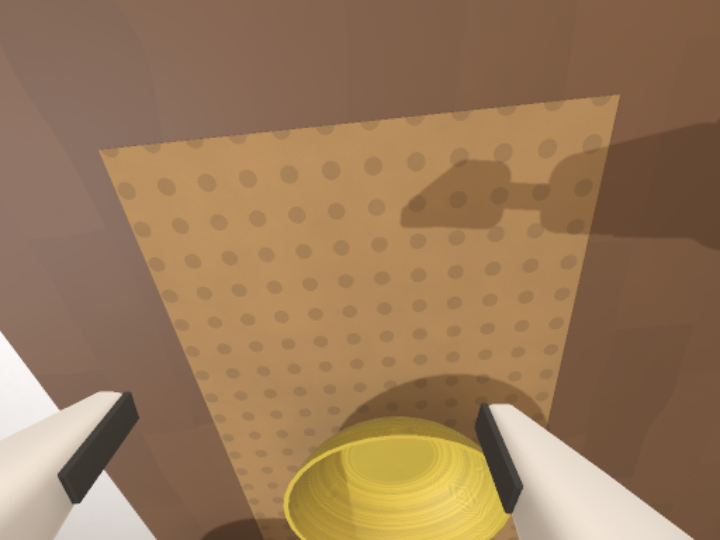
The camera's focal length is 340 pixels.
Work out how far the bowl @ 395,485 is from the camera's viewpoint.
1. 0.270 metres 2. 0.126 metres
1. 0.270 metres
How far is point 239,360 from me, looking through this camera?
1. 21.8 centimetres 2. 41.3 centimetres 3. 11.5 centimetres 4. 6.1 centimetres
1. 21.8 centimetres
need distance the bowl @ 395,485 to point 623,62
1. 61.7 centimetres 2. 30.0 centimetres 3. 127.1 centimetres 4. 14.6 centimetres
2. 30.0 centimetres
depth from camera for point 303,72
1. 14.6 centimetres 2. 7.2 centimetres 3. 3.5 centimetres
1. 14.6 centimetres
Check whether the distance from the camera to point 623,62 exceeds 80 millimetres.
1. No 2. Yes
2. Yes
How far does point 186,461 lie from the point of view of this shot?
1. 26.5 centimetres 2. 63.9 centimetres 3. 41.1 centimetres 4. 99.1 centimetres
1. 26.5 centimetres
